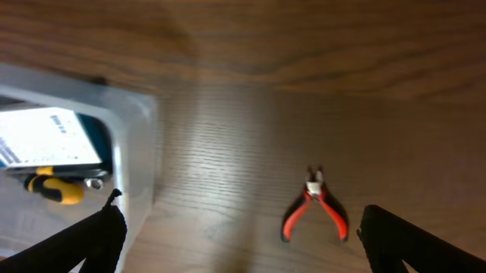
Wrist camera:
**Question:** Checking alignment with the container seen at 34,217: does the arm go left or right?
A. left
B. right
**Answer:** A. left

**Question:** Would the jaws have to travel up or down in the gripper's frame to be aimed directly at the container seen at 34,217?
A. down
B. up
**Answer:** A. down

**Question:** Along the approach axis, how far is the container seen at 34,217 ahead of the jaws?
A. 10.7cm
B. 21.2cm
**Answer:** B. 21.2cm

